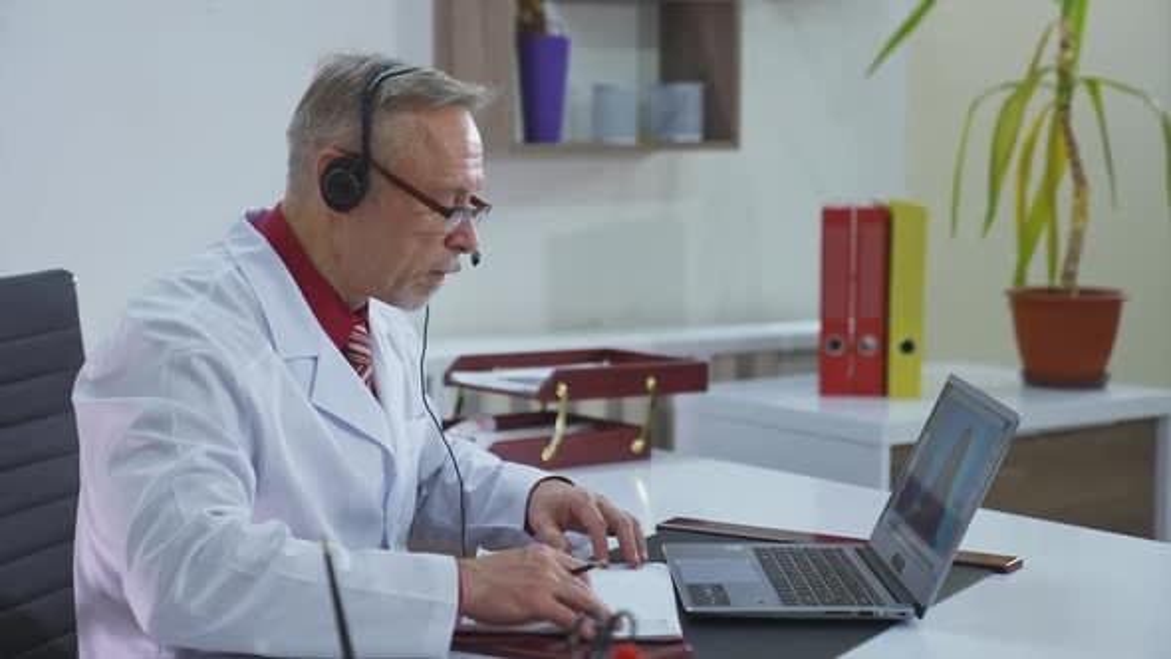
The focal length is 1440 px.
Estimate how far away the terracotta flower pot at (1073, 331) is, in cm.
283.8
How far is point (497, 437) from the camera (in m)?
2.262
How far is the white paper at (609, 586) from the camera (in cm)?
140.1
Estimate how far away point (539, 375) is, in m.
2.281
